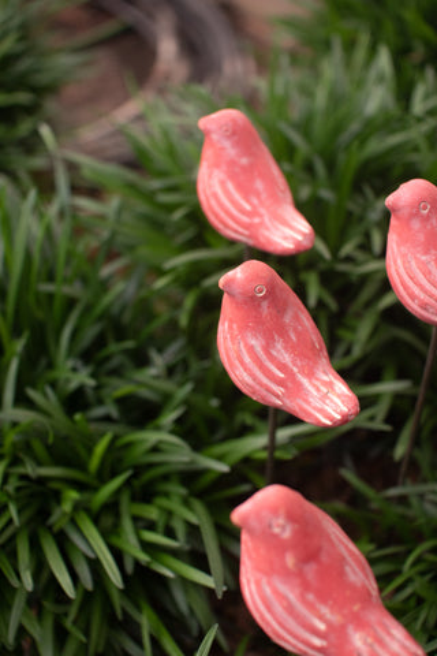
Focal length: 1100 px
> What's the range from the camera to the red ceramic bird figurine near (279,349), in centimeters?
52.2 cm
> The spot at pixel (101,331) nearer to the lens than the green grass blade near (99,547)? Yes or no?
no
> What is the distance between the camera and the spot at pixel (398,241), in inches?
20.8 in
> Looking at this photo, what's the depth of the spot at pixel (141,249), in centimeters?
80.2 cm
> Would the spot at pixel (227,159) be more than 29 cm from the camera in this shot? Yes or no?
yes
